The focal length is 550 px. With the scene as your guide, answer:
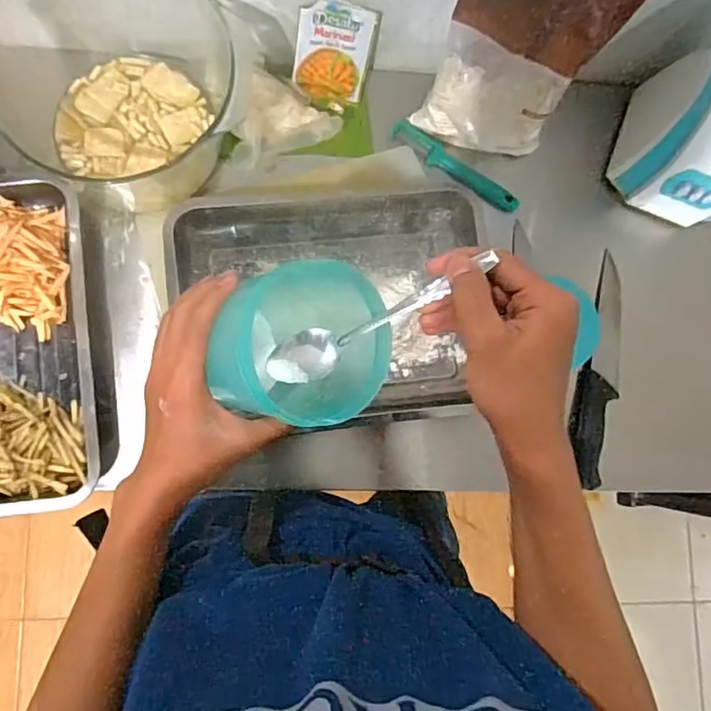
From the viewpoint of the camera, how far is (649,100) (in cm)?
67.3

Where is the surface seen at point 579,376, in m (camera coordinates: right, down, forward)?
(0.261, 0.026, 0.684)

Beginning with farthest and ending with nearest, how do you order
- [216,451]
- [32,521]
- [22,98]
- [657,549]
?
[657,549] → [32,521] → [22,98] → [216,451]

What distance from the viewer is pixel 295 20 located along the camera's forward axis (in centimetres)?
59.1

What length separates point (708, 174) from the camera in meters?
0.621

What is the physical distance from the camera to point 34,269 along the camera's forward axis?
0.555 metres

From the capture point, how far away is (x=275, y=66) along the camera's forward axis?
65.4cm

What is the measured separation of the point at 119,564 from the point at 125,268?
1.139 ft

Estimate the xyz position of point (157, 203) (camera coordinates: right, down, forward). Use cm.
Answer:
(-21.8, -16.6, 58.7)

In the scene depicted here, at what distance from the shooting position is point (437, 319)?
0.387 meters

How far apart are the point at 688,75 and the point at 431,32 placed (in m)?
0.270

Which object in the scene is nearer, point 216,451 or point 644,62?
point 216,451

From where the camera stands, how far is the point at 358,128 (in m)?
0.665

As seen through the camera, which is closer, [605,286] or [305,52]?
[305,52]

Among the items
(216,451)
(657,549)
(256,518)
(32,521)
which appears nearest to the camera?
(216,451)

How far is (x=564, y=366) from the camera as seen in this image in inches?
13.73

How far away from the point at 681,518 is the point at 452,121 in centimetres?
129.4

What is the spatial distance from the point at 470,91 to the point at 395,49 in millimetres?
105

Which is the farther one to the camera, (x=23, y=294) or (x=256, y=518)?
(x=23, y=294)

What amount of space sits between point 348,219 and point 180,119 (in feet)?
0.702

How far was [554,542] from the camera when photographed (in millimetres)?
356

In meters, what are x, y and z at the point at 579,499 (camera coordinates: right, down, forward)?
(0.136, 0.089, 0.355)
